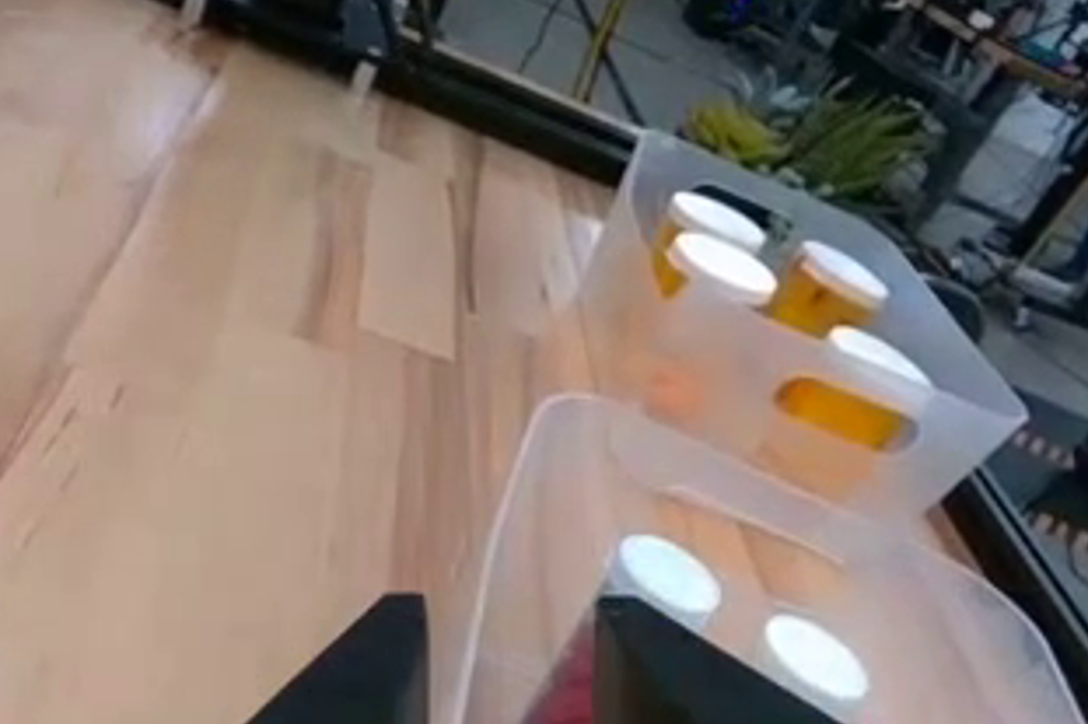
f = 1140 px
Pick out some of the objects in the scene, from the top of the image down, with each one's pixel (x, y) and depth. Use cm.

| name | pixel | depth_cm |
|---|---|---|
| green potted plant | [841, 148] | 66.0 |
| pill bottle with white lid | [715, 267] | 45.5 |
| pill bottle with white lid | [823, 288] | 51.5 |
| clear plastic bin | [704, 368] | 41.8 |
| pill bottle with white lid | [865, 421] | 41.9 |

